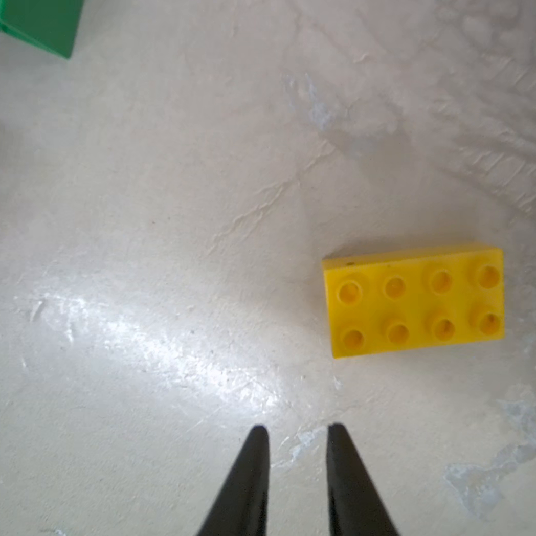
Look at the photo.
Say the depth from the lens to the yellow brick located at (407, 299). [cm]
12.5
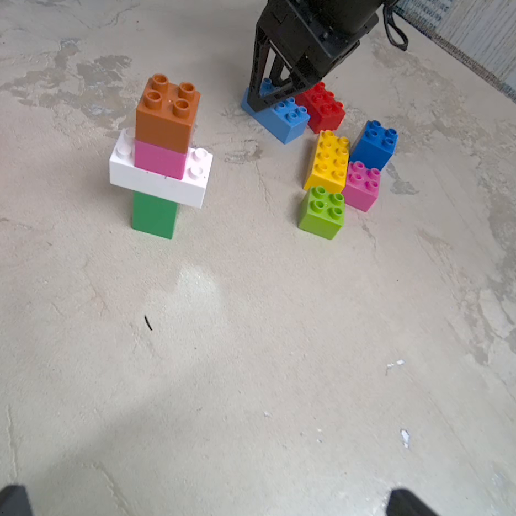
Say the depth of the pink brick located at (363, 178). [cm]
34.4
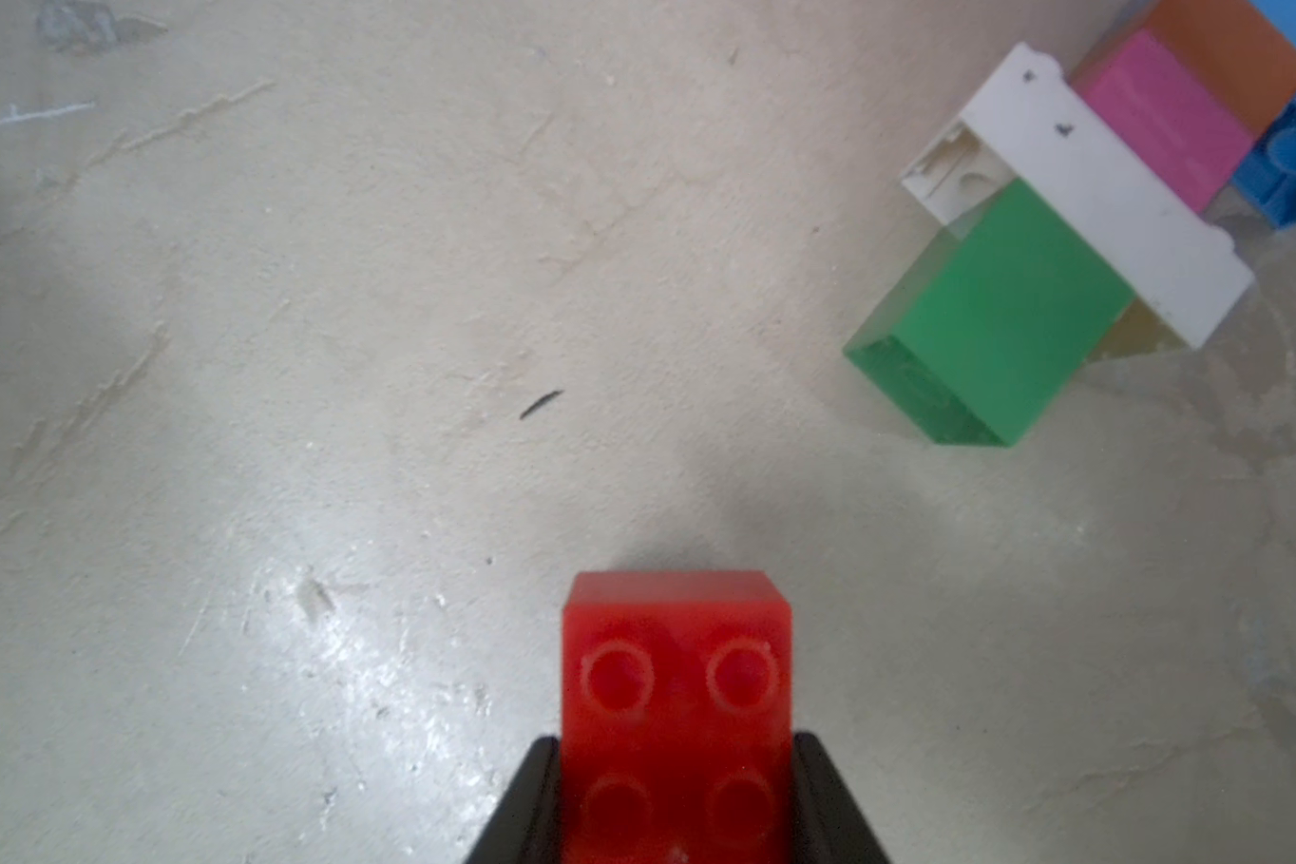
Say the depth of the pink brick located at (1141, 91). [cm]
12.5
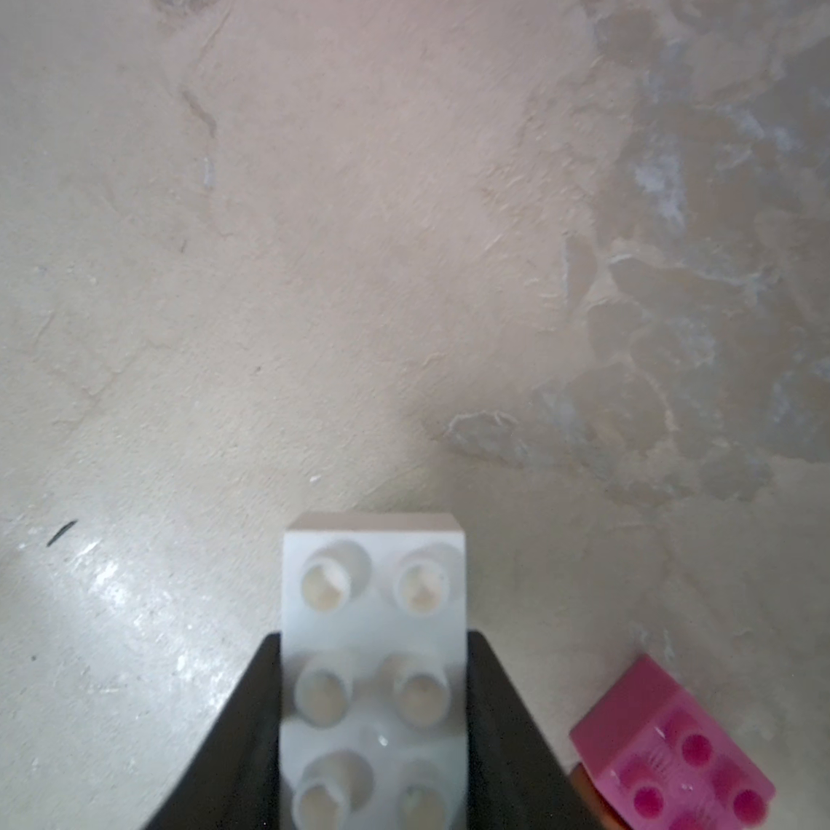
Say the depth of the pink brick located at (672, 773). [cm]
12.2
